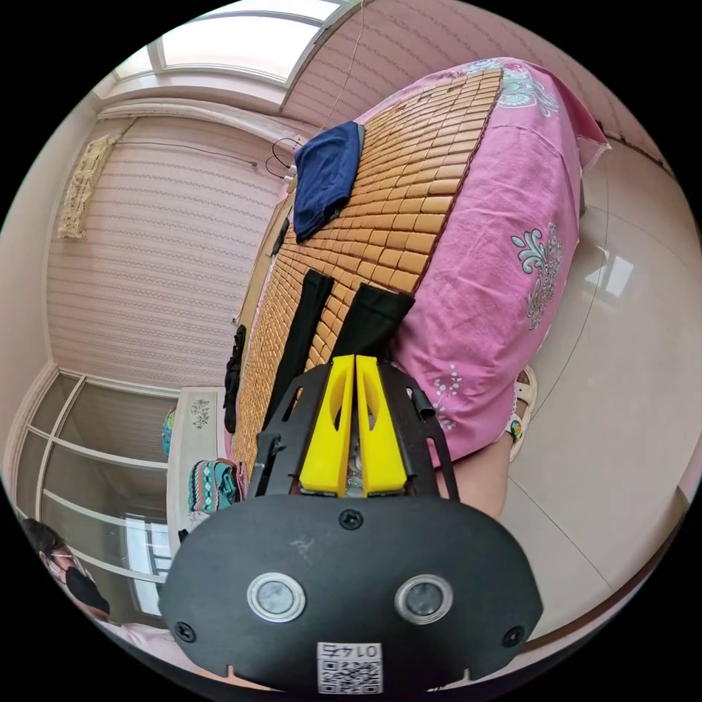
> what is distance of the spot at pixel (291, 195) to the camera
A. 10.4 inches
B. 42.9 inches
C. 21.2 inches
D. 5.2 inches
B.
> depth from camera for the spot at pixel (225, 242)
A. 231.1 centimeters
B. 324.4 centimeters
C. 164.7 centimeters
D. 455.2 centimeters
C.
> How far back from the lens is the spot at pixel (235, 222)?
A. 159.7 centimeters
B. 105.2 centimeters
A.
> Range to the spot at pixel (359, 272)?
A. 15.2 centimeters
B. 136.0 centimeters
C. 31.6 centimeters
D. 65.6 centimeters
C.
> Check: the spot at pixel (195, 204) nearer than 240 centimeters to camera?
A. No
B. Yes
B.
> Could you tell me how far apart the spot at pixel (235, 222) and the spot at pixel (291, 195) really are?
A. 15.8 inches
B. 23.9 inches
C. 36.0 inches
C.
